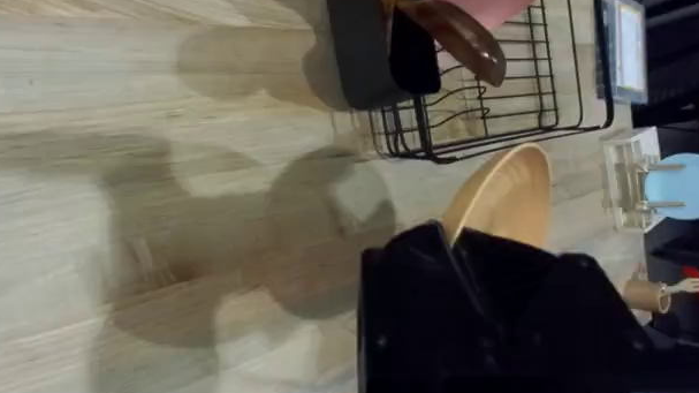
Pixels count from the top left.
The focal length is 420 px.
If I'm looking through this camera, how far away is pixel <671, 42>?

68.7 in or so.

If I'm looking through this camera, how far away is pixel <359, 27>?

15.0 in or so.

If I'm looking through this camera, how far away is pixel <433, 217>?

21.7 in or so.

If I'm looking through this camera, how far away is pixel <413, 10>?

12.5 in or so.

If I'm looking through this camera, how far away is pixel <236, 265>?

15.9 in or so.

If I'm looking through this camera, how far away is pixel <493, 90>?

24.6 in or so.

